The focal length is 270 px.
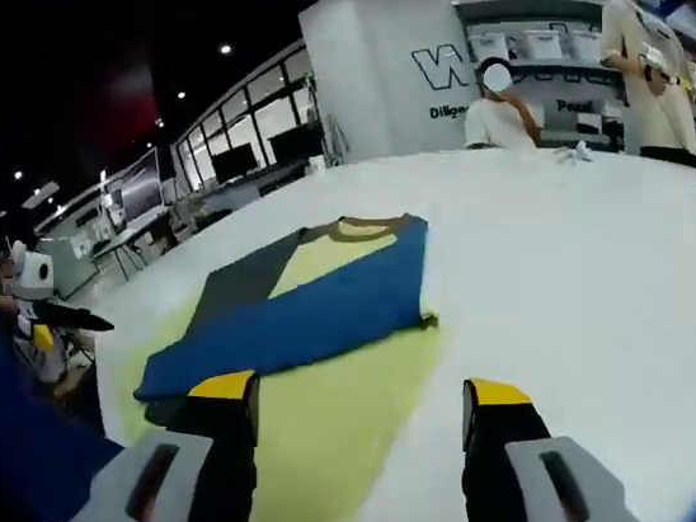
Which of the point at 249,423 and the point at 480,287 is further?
the point at 480,287

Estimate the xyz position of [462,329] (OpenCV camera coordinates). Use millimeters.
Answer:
(90, 54, 192)

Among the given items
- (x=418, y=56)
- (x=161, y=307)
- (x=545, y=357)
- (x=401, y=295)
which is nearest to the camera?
(x=545, y=357)

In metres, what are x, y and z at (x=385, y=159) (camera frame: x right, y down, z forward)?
(0.164, -0.446, 1.110)

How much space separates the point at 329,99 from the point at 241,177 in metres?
1.354

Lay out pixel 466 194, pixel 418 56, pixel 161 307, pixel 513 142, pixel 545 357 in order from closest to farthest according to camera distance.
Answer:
pixel 545 357, pixel 161 307, pixel 466 194, pixel 513 142, pixel 418 56

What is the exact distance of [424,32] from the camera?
184.7 cm

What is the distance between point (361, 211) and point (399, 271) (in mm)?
266

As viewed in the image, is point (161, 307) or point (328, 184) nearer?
point (161, 307)

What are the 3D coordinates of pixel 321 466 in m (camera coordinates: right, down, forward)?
(-0.016, 0.121, 0.122)

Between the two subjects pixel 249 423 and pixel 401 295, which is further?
pixel 401 295

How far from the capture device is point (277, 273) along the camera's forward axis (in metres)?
0.367

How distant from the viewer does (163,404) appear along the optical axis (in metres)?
0.182

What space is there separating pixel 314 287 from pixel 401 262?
0.103 m

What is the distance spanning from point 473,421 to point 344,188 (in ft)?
2.410

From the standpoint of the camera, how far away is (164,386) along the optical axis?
0.202 metres

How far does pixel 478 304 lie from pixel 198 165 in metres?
6.288

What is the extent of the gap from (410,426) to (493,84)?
165.9 cm

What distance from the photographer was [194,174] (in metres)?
5.039

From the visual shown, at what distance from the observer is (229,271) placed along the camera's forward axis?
0.402 meters

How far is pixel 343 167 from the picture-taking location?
1.226 meters

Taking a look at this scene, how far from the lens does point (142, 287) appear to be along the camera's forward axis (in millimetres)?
522

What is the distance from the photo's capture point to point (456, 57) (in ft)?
6.151
